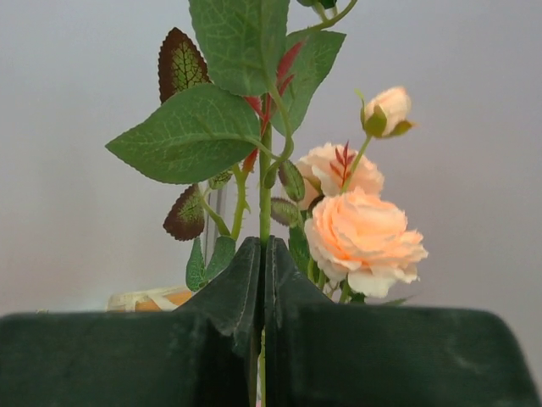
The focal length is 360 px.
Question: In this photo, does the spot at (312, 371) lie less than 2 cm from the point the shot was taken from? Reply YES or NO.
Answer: NO

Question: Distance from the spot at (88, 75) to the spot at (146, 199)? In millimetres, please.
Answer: ~226 mm

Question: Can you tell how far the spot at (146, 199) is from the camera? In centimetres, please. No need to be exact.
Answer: ~65 cm

